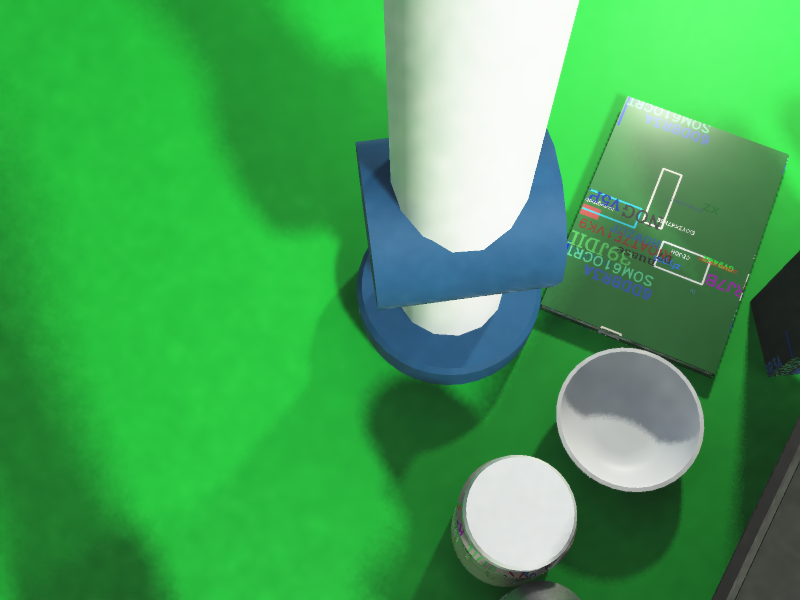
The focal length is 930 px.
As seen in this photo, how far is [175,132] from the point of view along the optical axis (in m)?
0.798

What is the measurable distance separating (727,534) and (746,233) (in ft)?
0.781

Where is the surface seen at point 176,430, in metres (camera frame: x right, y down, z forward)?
(-0.169, 0.099, 0.706)

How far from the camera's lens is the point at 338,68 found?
2.688ft

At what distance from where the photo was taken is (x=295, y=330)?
73.3 centimetres

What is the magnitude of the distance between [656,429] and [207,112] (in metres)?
0.455

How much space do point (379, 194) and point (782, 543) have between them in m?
0.302

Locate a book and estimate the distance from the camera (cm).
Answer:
(668, 236), 74.7 cm

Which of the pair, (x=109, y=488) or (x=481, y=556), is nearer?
(x=481, y=556)

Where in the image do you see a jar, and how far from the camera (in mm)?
(513, 520), 574 mm

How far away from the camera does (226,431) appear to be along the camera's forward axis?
2.314 ft

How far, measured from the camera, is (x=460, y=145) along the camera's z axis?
43.6 cm

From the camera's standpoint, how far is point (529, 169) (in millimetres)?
493

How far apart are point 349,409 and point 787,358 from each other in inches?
12.79

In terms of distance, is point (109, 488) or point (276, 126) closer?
point (109, 488)

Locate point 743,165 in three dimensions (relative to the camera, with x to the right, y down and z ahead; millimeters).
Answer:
(283, -111, 769)

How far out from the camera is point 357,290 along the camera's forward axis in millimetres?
711

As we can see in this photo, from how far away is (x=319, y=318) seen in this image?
737 mm

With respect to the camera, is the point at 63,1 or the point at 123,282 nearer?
the point at 123,282
